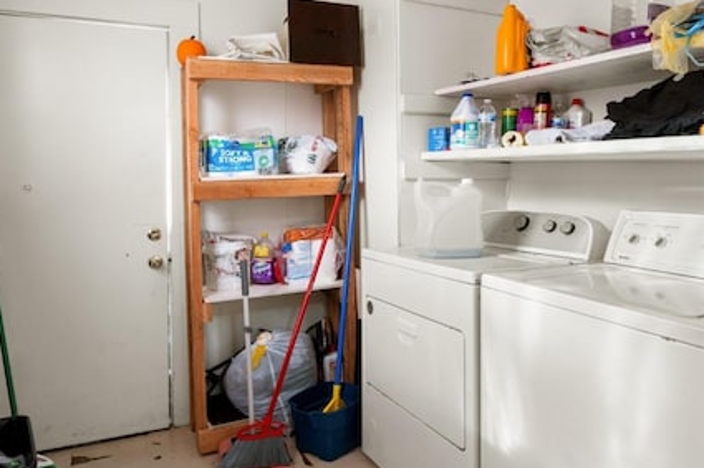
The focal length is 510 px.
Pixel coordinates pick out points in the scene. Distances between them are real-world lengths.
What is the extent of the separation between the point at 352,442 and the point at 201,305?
0.91 metres

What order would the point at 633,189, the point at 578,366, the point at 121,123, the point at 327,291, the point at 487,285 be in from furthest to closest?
1. the point at 327,291
2. the point at 121,123
3. the point at 633,189
4. the point at 487,285
5. the point at 578,366

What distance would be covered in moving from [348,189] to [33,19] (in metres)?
1.63

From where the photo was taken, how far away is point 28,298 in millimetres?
2237

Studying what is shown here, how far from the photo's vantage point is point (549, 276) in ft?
5.22

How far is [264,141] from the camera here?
7.72ft

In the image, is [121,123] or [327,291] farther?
[327,291]

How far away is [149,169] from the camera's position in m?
2.41

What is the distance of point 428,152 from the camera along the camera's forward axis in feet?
7.31

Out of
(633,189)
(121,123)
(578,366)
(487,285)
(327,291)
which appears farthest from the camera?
(327,291)

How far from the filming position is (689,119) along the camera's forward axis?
1428 mm

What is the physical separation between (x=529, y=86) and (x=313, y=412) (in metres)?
1.68

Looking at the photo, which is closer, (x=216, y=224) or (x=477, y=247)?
(x=477, y=247)

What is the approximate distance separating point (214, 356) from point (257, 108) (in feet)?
4.28

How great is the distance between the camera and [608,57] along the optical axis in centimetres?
157

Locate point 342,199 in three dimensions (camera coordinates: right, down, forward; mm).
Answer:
(-56, -182, 2571)

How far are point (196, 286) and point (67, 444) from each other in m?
0.95

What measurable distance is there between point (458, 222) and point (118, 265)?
157cm

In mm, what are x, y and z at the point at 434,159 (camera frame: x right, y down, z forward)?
(359, -334, 2257)

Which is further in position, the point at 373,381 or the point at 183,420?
the point at 183,420

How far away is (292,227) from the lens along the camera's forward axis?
2.74 m

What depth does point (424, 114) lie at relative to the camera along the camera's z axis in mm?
2321

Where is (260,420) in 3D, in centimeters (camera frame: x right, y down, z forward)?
(-43, 86, 243)
